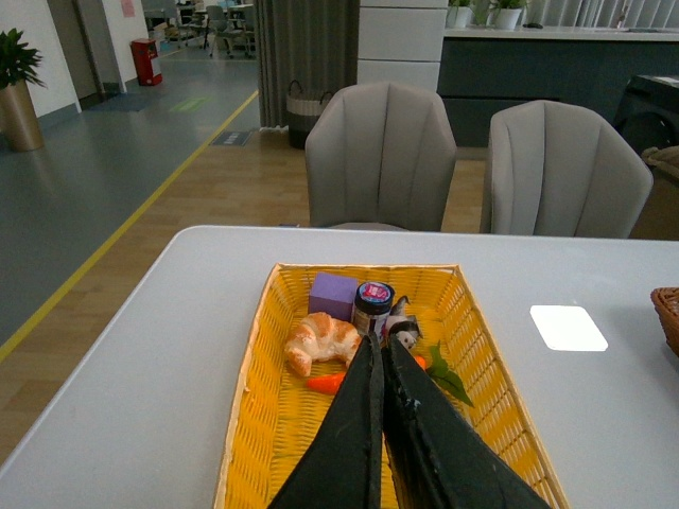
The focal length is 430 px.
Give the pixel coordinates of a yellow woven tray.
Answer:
266,425
